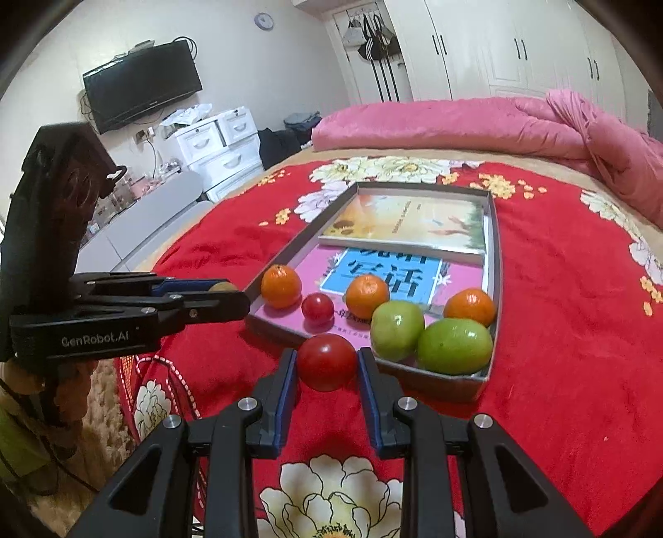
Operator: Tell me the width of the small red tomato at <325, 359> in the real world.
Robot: About 26 millimetres.
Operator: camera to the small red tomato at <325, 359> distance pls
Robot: Close to 103 millimetres.
